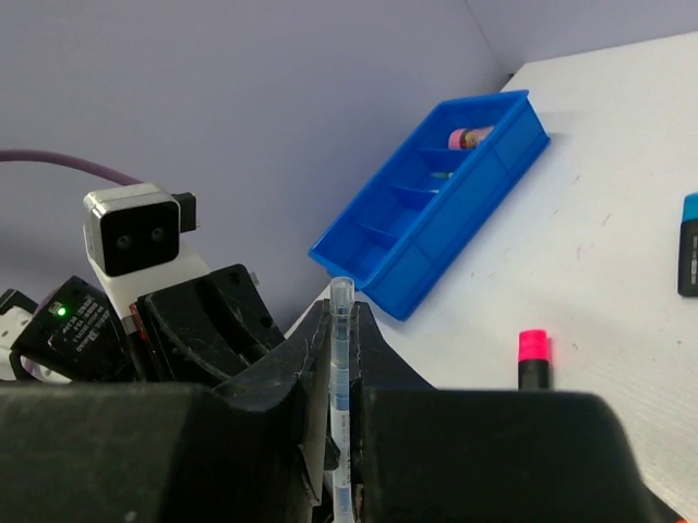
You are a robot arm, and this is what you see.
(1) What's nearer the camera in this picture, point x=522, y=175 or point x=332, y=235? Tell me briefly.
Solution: Point x=522, y=175, by the look of it.
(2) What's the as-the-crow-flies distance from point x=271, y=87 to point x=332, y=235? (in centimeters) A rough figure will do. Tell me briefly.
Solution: Around 25 centimeters.
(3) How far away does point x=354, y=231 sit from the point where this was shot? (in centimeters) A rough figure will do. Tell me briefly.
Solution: Roughly 70 centimeters from the viewpoint.
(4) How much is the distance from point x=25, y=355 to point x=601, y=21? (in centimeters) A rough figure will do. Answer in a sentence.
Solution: It's about 80 centimeters.
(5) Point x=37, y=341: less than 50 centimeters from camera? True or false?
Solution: true
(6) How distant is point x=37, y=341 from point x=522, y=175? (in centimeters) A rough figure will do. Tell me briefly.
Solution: Around 56 centimeters, point to point.
